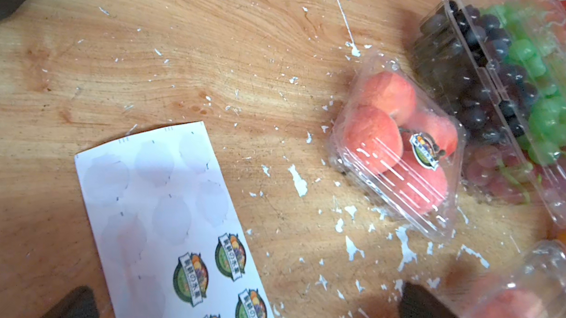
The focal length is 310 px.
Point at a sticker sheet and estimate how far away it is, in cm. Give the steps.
Position in the image: (160, 240)
Endpoints: (107, 286), (251, 248)
Span in the image = sqrt((251 - 107)^2 + (286 - 248)^2) = 149 px
Actual span ≈ 7.4 cm
Distance from the camera = focal length * actual span / span in the image = 310 * 7.4 / 149 = 15.4 cm
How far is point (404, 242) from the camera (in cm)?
22.8
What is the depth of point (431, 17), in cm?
29.3
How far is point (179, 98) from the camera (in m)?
0.195
